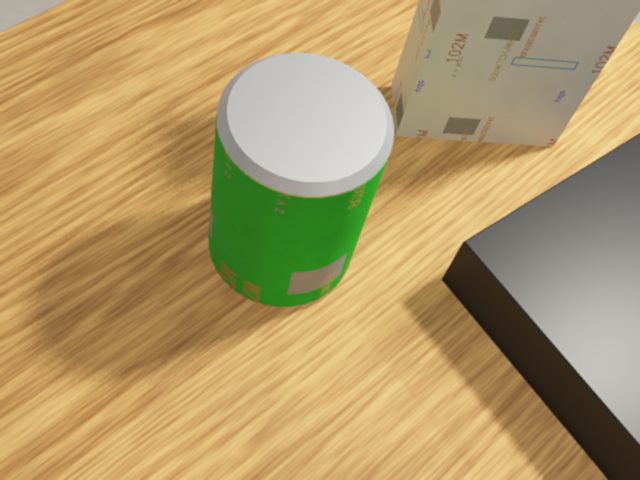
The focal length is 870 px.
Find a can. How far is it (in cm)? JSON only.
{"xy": [294, 175], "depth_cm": 34.0}
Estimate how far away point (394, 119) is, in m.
0.50
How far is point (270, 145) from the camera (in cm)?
34.5
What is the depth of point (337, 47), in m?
0.52
